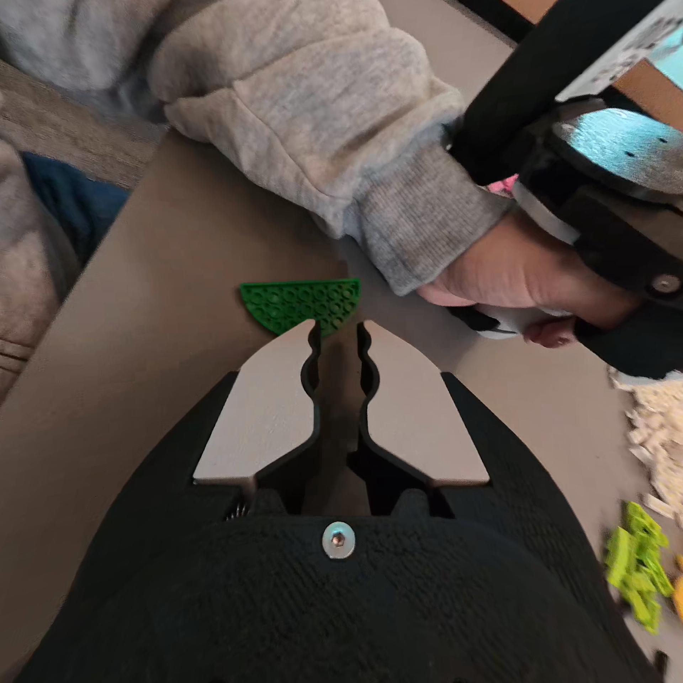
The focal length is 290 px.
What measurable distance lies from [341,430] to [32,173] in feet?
1.093

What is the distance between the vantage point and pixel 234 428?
0.075 meters

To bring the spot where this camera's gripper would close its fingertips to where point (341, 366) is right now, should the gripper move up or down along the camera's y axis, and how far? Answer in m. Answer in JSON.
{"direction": "down", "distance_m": 0.022}

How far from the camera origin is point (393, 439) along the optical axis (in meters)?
0.072

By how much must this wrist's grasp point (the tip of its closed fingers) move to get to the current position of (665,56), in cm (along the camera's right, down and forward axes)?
(42.1, -36.1, 22.7)

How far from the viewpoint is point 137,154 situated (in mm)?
921

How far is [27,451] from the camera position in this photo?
0.345ft

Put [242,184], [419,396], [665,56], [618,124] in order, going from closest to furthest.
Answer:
[419,396] → [618,124] → [242,184] → [665,56]

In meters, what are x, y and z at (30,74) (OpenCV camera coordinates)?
(-0.169, -0.146, 0.156)

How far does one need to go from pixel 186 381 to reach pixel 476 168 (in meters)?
0.166

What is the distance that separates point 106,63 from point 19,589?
9.21 inches

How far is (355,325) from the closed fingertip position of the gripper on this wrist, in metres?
0.025

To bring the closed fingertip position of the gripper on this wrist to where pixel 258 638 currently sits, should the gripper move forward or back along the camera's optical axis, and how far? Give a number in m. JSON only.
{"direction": "back", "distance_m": 0.105}

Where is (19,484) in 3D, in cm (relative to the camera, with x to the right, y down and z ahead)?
(-11.5, 5.1, 10.2)

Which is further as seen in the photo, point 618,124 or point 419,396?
point 618,124

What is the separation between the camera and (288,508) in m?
0.128

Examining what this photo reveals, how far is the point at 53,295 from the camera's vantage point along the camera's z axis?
174 mm

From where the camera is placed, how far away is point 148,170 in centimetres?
15.0

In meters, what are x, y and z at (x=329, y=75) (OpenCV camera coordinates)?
(-0.005, -0.116, 0.125)

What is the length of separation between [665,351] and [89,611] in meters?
0.160

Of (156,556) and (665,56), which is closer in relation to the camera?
(156,556)

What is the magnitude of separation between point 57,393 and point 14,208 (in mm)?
124

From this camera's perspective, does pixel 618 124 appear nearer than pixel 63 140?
Yes

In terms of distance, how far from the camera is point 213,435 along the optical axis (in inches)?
2.88

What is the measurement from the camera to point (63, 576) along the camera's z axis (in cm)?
10.0

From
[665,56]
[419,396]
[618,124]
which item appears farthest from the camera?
[665,56]

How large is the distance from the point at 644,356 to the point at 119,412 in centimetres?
19.9
